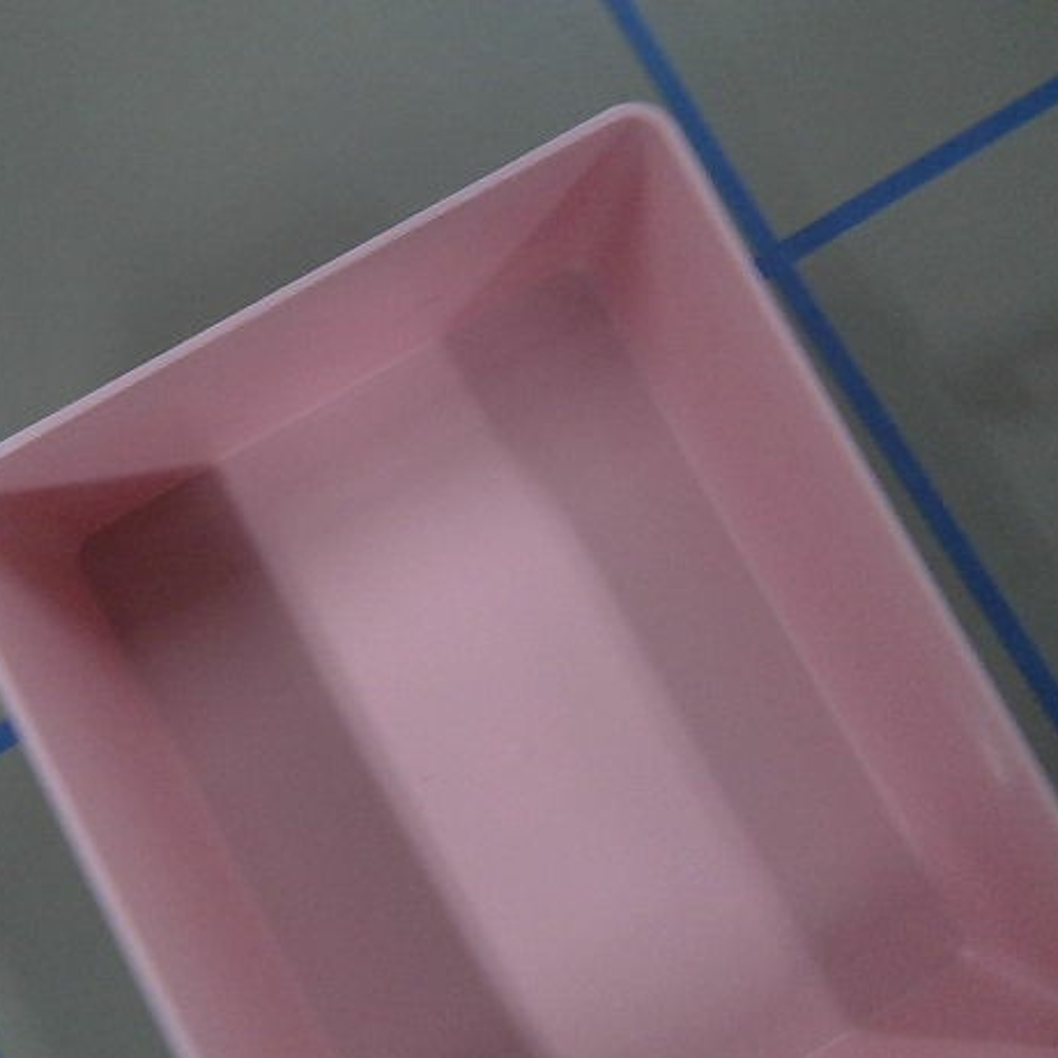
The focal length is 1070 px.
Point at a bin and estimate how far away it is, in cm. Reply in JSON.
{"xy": [500, 739], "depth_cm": 40.4}
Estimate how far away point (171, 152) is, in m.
0.42
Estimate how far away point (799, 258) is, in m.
0.42
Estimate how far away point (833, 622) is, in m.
0.38
